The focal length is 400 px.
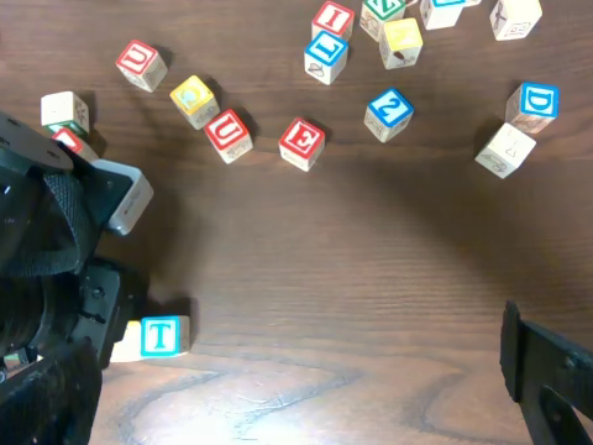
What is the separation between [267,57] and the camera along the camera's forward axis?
1.310 feet

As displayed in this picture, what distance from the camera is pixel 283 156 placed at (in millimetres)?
366

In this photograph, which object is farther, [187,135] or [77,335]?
[187,135]

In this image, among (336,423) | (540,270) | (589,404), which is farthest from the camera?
(540,270)

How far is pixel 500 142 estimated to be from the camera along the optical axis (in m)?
0.335

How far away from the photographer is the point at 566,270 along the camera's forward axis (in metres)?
0.339

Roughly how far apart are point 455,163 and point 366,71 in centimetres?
12.4

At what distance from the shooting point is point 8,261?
0.181 meters

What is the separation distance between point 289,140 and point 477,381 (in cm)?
24.9

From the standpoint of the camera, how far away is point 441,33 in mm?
399

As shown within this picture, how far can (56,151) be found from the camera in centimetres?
19.2

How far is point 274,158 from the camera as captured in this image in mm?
373

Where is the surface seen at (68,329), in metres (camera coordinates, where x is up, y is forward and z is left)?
(-0.065, 0.239, 0.137)

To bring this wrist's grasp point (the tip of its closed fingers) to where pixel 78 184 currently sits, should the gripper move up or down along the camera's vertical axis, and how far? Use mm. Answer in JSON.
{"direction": "up", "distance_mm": 53}

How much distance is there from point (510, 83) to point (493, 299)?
20.8 cm

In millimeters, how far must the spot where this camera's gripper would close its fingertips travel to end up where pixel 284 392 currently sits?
251

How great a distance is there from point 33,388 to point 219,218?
0.960 ft

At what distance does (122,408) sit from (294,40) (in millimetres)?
373

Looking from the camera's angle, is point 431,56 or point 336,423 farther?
point 431,56

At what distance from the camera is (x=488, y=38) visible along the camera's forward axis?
396mm

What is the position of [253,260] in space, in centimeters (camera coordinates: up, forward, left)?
(-3.3, 35.1, 3.7)

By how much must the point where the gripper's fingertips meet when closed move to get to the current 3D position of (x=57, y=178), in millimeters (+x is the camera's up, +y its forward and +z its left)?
(54, 85, 107)

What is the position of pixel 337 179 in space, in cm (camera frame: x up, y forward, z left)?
(3.9, 36.5, -3.8)

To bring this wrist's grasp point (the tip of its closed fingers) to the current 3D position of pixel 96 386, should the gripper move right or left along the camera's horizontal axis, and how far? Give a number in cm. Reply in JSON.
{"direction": "left", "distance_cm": 4.6}

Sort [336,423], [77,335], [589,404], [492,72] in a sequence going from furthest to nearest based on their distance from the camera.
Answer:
[492,72] → [336,423] → [77,335] → [589,404]
